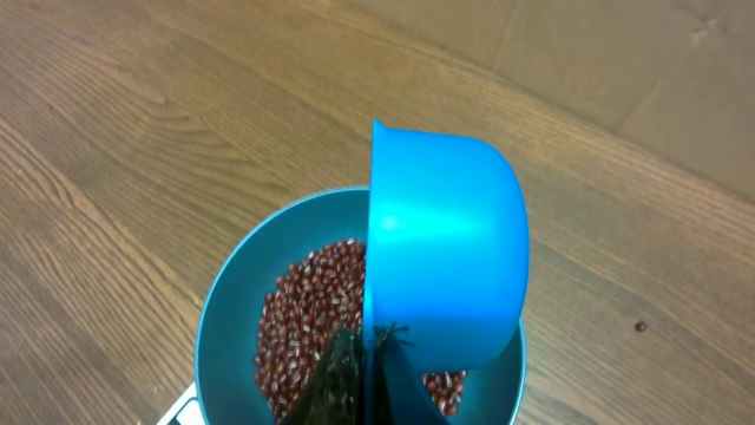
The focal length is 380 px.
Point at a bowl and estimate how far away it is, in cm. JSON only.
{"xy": [323, 218], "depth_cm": 24.5}
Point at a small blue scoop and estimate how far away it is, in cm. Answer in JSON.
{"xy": [446, 229], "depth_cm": 9.7}
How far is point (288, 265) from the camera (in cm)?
25.7
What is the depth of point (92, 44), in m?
0.451
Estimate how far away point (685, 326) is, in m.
0.296
